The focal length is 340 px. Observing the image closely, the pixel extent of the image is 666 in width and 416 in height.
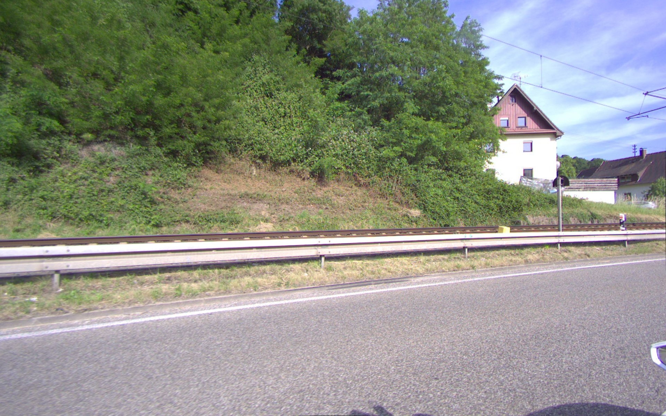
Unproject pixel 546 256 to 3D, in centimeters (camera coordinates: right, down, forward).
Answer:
(579, 121, 938)

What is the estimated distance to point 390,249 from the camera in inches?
310

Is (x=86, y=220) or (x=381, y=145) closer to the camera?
(x=86, y=220)

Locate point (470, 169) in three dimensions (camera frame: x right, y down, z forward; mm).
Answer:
(8617, -2501, 21823)

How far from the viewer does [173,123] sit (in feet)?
46.8

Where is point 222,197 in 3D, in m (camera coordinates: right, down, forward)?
(-4.69, -0.51, 14.14)

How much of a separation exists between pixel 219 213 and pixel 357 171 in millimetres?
8814

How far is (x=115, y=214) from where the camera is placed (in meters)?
11.5

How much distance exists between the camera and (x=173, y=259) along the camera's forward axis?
18.7 feet

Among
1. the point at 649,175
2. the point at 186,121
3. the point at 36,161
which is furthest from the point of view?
the point at 649,175

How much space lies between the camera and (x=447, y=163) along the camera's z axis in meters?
21.2

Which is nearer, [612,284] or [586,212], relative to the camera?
[612,284]

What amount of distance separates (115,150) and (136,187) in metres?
1.66

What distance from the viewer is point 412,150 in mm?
19964

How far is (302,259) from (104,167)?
9895 millimetres

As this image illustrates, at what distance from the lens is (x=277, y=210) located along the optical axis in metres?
14.6

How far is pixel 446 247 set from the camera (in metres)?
8.68

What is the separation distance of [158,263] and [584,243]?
40.8ft

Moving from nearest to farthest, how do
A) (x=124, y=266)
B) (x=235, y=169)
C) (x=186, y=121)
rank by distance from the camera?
(x=124, y=266), (x=186, y=121), (x=235, y=169)

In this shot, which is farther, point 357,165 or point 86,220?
point 357,165

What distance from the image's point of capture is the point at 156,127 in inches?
534

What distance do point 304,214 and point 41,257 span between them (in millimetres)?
10779

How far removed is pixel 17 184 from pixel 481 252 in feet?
45.2
